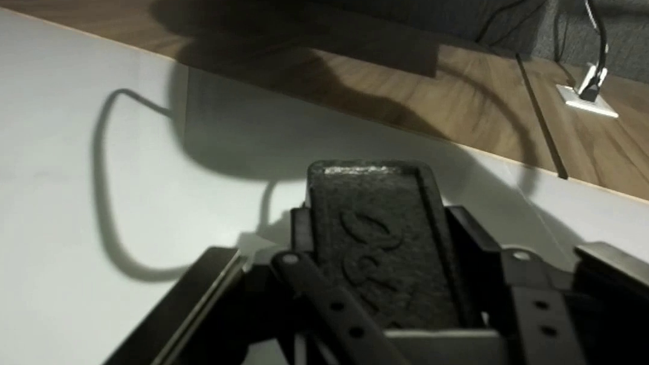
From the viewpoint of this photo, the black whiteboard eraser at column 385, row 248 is fifteen centimetres away.
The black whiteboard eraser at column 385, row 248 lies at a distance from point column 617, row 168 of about fifty-two centimetres.
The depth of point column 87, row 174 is thirty-one centimetres.
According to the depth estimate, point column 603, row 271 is twelve centimetres from the camera.
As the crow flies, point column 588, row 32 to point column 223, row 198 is one hundred nineteen centimetres.
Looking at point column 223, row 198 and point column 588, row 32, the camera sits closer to point column 223, row 198.
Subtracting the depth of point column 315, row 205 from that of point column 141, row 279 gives seven centimetres.
